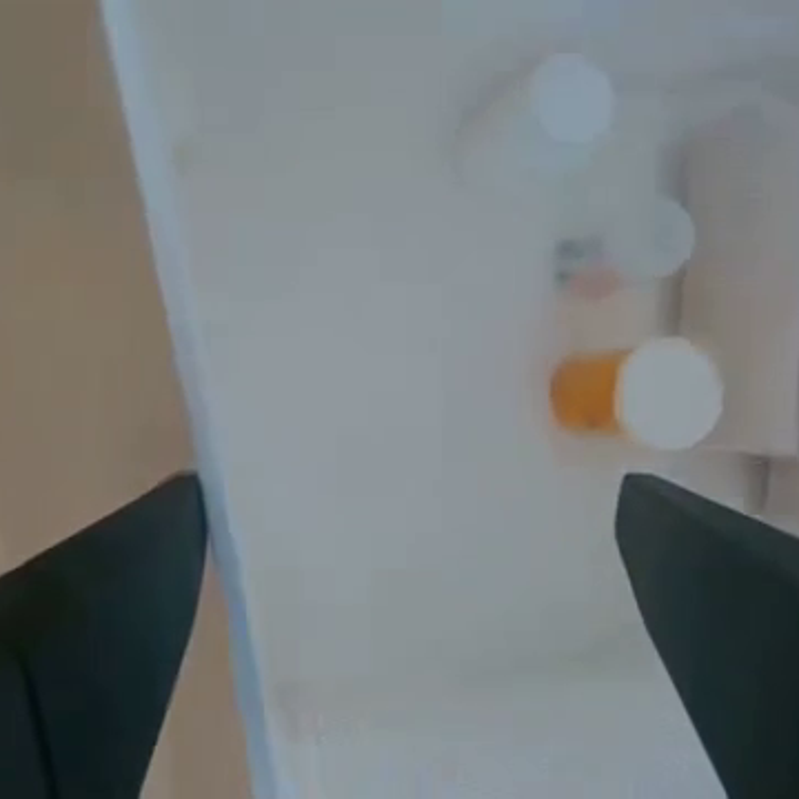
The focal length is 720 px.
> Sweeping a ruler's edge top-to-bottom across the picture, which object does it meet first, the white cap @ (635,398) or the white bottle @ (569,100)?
The white bottle.
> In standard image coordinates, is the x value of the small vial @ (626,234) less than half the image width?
No.
